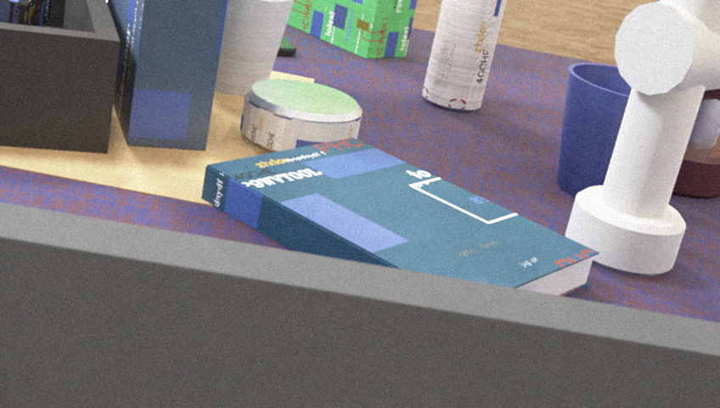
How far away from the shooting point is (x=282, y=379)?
0.280 metres

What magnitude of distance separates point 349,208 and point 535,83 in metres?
0.517

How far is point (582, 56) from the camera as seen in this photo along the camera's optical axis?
370.8 centimetres

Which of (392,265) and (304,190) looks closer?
(392,265)

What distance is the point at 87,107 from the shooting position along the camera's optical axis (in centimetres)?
68.9

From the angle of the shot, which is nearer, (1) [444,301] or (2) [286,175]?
(1) [444,301]

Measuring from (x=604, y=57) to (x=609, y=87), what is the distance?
9.755ft

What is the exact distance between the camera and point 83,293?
27.0 cm

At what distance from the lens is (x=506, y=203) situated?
765mm

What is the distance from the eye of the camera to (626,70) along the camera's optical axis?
2.170 ft

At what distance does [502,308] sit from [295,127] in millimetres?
482

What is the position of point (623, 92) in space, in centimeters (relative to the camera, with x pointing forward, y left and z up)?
(83.7, -20.2, 8.5)

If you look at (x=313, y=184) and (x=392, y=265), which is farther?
(x=313, y=184)

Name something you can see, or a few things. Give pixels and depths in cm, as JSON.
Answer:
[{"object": "book", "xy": [391, 218], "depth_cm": 63.7}]

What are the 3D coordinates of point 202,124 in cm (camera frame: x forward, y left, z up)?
(73.5, 10.6, 5.3)

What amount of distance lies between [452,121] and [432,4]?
276.7cm

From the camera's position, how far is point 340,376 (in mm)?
280

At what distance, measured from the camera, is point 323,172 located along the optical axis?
68.6cm
